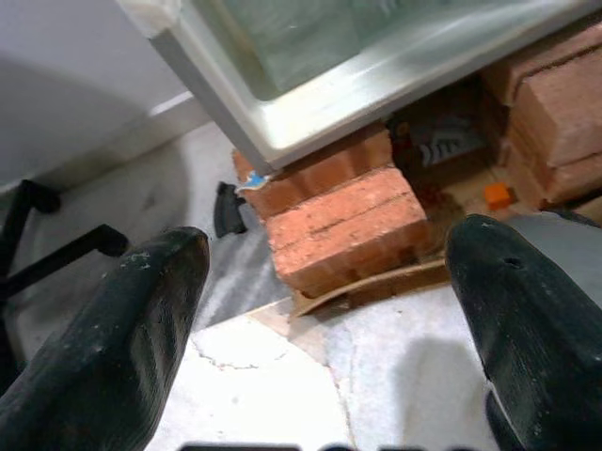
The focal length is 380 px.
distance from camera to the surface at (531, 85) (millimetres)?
Roughly 425 millimetres.
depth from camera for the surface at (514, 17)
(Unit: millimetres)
Close to 409 millimetres.
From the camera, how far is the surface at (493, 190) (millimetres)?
It's 557 millimetres away.
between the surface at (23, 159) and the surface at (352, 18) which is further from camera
The surface at (23, 159) is further away.
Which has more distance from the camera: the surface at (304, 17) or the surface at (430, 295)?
Farther: the surface at (430, 295)
